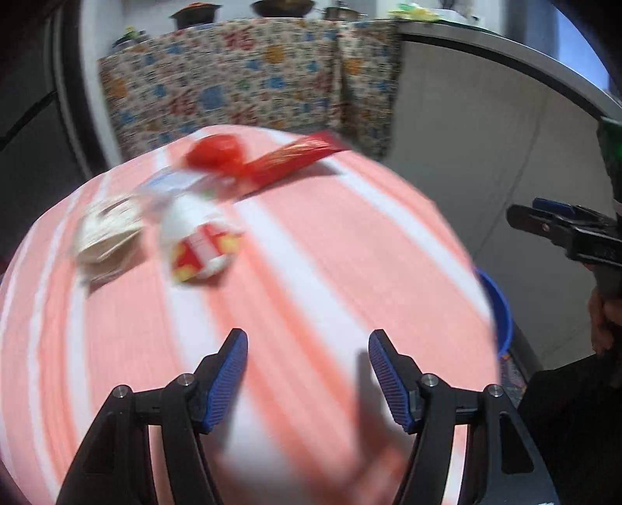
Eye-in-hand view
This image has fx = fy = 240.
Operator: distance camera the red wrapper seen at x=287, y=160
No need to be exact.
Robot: around 0.22 meters
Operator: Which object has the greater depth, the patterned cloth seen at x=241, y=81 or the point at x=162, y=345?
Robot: the patterned cloth seen at x=241, y=81
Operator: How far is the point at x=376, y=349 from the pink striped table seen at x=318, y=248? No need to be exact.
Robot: around 0.09 meters
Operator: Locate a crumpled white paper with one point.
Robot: x=106, y=231
